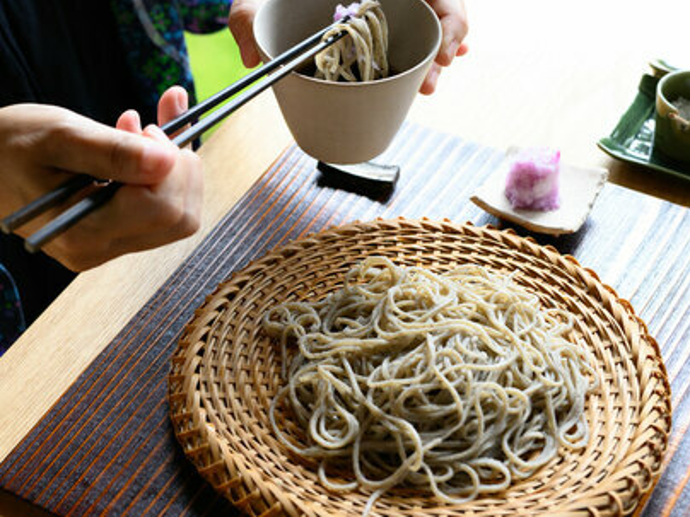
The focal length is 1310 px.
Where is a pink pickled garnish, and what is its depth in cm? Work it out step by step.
Location: (535, 180)
Endpoints: (526, 209), (542, 149)
Size in pixels = sqrt((542 - 526)**2 + (209 - 149)**2) = 62 px
Real size ~ 3.4 cm
Depth = focal length * real size / size in pixels = 1310 * 3.4 / 62 = 71.8 cm
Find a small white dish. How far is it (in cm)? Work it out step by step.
Location: (545, 220)
Endpoints: (472, 200), (596, 197)
Size in pixels = sqrt((596 - 472)**2 + (200 - 197)**2) = 124 px
Real size ~ 6.9 cm
Depth = focal length * real size / size in pixels = 1310 * 6.9 / 124 = 72.9 cm
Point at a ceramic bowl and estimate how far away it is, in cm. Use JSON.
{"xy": [347, 101], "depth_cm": 62.4}
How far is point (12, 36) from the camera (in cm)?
74.4
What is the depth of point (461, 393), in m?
0.624
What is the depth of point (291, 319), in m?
0.650
